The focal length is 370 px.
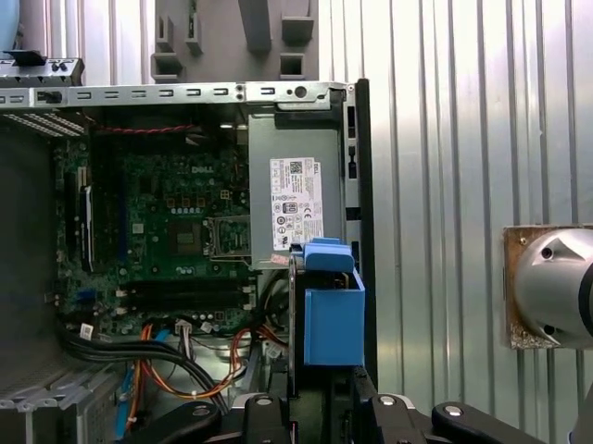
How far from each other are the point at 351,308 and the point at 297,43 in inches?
16.87

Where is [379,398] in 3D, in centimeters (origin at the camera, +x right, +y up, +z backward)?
(2.6, -5.4, -11.4)

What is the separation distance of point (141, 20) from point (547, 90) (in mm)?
533

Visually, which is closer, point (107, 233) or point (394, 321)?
point (107, 233)

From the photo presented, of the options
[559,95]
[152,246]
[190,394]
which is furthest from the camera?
[559,95]

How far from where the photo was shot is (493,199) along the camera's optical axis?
0.472 m

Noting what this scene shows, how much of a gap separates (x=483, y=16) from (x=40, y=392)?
25.89 inches

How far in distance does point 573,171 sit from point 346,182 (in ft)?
1.202

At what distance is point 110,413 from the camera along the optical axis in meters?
0.371

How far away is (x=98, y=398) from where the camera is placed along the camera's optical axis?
349mm

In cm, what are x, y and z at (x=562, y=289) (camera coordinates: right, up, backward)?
(29.3, -6.9, -39.8)

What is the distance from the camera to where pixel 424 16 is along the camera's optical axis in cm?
47.2

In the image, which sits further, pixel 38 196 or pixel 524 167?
pixel 524 167

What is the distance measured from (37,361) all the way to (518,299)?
1.876ft

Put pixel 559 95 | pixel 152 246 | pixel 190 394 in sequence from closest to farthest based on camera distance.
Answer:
pixel 190 394, pixel 152 246, pixel 559 95

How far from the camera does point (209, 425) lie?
100 millimetres

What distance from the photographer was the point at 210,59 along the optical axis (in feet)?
1.503

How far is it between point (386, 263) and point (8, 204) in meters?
0.427

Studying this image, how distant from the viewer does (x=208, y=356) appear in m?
0.444

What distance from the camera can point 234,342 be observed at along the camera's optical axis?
41.6cm

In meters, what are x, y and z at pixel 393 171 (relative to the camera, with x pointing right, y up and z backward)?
(0.124, 0.070, -0.471)

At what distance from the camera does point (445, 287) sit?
18.58 inches

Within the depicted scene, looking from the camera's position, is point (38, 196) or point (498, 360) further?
point (498, 360)
